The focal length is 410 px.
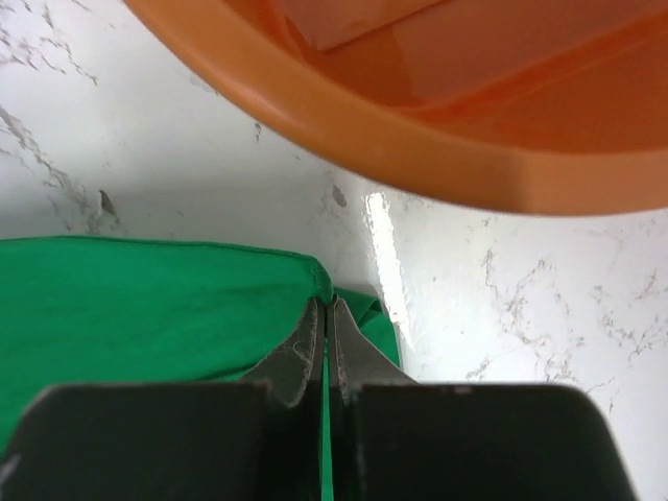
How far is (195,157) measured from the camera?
0.216m

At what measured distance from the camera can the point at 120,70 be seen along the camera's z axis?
0.669 feet

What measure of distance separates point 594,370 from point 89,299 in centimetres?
31.1

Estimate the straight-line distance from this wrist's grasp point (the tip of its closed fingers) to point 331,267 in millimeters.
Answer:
84

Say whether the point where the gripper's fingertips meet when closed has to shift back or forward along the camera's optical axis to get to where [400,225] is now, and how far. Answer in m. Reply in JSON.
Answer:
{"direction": "forward", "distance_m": 0.078}

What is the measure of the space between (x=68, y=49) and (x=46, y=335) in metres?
0.164

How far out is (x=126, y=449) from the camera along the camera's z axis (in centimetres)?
3.1

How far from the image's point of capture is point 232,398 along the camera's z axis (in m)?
0.033

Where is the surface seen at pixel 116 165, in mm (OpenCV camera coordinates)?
(-115, -46, 216)

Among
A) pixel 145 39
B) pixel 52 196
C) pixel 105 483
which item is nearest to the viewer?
pixel 105 483

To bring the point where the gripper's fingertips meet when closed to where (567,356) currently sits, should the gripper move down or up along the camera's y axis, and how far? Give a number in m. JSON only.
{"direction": "down", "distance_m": 0.044}

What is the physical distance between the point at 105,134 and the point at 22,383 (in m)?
0.169

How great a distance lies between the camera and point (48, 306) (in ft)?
0.787

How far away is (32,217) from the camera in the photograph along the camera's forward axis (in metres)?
0.224

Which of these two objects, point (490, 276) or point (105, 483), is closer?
point (105, 483)

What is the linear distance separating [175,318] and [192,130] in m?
0.111

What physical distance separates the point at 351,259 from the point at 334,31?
0.383 ft

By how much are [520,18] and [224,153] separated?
16.2 centimetres

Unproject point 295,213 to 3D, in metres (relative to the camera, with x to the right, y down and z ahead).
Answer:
(-0.020, -0.021, 0.224)

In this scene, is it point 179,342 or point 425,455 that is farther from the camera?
point 179,342

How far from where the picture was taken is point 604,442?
0.031 m

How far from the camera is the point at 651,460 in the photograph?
0.271 meters

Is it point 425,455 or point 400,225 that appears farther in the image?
point 400,225

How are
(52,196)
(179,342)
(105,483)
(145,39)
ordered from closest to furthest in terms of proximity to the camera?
(105,483), (145,39), (52,196), (179,342)

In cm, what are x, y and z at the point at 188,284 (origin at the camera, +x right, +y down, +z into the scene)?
(-8.4, 1.9, 23.9)

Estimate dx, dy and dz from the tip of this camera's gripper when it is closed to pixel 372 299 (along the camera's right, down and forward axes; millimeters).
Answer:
(25, 7, 86)

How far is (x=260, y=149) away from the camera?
0.215m
